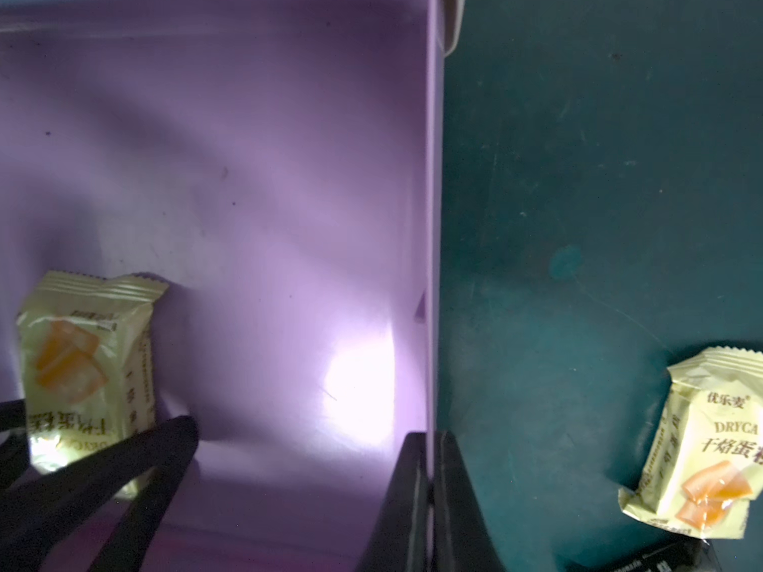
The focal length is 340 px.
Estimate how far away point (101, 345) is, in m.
0.127
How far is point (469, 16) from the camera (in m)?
0.124
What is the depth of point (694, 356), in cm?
14.7
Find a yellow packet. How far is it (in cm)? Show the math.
Location: (728, 422)
Endpoints: (678, 533), (751, 351)
Apparent size = sqrt((751 - 678)^2 + (533 - 351)^2) = 196 px
True size: about 8.0 cm
Distance = focal length * true size / apparent size = 340 * 8.0 / 196 = 13.9 cm
